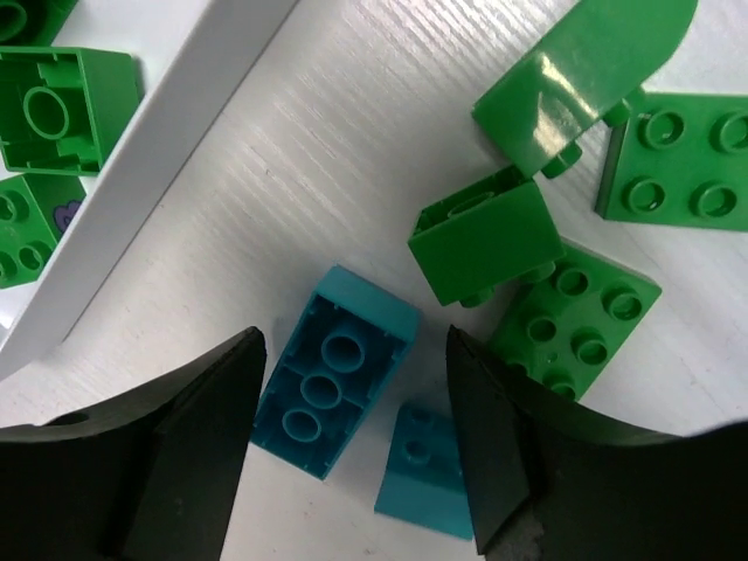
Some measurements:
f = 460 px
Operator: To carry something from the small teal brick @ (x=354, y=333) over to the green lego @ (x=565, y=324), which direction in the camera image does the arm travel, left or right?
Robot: right
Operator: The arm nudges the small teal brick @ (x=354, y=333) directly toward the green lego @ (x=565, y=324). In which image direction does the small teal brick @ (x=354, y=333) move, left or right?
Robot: right
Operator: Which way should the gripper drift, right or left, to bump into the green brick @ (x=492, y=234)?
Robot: right
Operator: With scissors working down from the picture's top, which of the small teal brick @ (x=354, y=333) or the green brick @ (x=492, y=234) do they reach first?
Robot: the green brick
